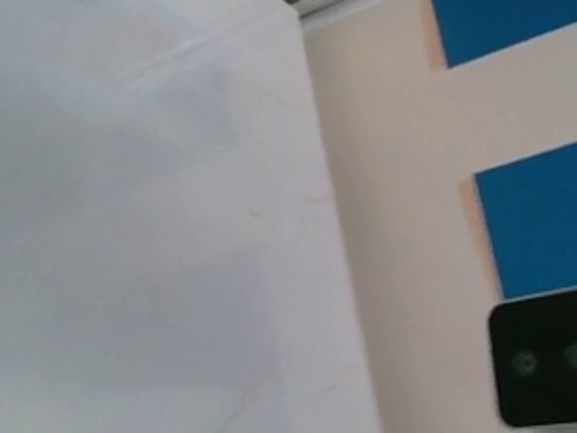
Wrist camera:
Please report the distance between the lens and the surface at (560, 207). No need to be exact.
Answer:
676 mm.
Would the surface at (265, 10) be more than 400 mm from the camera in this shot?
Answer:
Yes.
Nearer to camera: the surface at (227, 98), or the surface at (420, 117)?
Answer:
The surface at (227, 98).
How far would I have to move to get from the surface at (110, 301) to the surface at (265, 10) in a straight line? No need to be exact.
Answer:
390 mm.
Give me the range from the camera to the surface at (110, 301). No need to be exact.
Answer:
419 mm.
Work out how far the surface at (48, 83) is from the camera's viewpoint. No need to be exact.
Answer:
431 mm.
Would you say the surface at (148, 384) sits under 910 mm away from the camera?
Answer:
Yes.
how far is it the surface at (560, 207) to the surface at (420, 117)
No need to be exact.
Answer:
167 mm.
